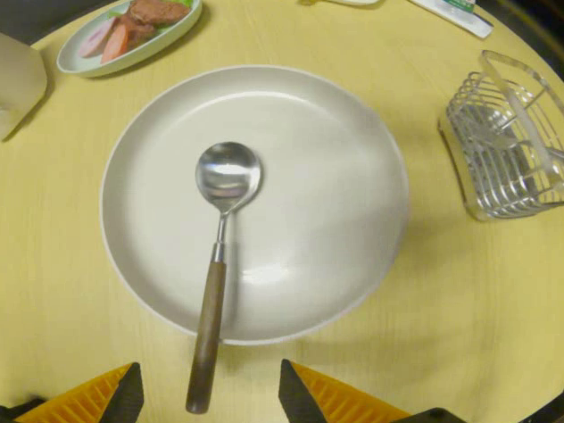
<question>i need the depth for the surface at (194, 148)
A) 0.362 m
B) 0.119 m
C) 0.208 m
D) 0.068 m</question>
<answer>C) 0.208 m</answer>
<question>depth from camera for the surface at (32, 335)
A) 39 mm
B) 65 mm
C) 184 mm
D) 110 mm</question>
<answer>C) 184 mm</answer>
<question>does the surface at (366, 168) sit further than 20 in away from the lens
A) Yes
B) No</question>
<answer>B) No</answer>
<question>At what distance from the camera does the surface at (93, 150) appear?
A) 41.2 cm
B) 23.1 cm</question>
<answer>B) 23.1 cm</answer>
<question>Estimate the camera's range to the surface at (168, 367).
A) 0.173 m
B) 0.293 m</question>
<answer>A) 0.173 m</answer>
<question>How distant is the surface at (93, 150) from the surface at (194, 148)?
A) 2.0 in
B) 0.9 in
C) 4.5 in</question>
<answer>C) 4.5 in</answer>
